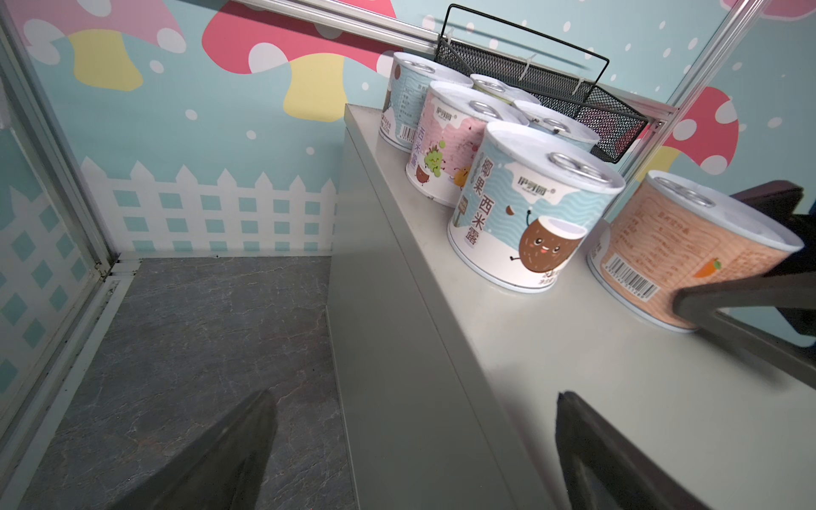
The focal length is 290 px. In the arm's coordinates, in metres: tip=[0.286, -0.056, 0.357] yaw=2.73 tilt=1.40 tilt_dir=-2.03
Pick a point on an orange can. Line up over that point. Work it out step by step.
Orange can: pixel (689, 247)
Going straight down, the gripper lands: below the picture
Gap right in the picture: about 0.140 m
Gap up in the picture: about 0.072 m
Picture right, in the arm's axes = (cos(yaw), sin(yaw)) = (cos(2.73), sin(2.73)) = (-0.916, 0.400)
Picture up, in the arm's axes = (-sin(yaw), cos(yaw)) = (-0.400, -0.916)
Move = gap right * picture right + gap up * picture up = 0.140 * (-0.916, 0.400) + 0.072 * (-0.400, -0.916) = (-0.157, -0.010) m
Target = tip + move = (0.286, -0.056) + (-0.157, -0.010) = (0.129, -0.066) m
Distance to move = sqrt((-0.157)^2 + (-0.010)^2) = 0.157 m
Lined up already (within 0.02 m)? 0.157 >= 0.02, so no
